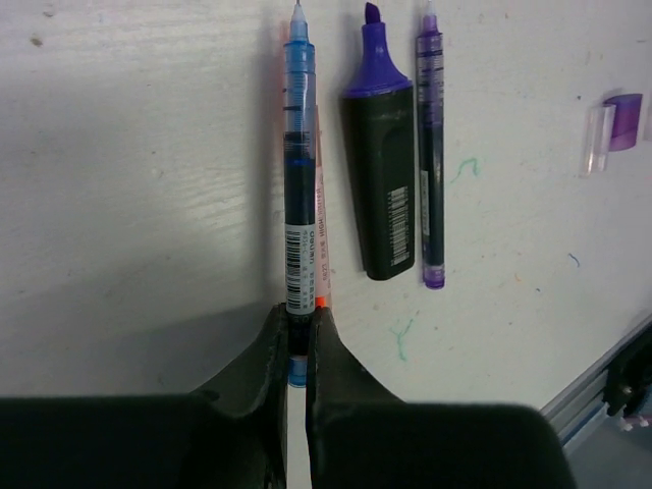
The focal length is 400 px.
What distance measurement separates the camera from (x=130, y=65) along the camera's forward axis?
0.10 m

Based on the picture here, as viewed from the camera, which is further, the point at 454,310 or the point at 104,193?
the point at 454,310

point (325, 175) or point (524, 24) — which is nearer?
point (325, 175)

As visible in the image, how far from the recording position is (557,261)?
0.27 metres

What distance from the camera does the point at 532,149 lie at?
0.709 ft

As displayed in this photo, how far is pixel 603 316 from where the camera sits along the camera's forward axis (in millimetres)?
351

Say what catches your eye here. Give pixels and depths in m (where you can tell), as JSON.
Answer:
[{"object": "orange pen", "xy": [321, 265]}, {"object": "blue pen", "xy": [297, 153], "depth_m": 0.110}, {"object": "thin purple pen", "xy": [430, 153], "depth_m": 0.165}]

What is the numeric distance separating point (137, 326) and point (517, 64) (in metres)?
0.20

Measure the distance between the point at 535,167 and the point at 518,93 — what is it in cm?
4.7

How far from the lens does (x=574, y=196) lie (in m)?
0.26

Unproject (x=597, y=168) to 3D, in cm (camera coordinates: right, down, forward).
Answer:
(17.5, -5.2, 25.9)

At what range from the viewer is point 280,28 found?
4.84 inches

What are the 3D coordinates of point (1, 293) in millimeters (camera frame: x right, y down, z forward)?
(-87, 12, 103)

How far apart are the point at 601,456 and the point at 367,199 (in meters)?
0.50

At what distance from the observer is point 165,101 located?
0.11 metres

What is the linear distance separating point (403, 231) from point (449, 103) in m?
0.06

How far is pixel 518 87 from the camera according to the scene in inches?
7.64

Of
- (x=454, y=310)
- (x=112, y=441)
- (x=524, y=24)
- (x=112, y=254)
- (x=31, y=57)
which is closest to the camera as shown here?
(x=112, y=441)
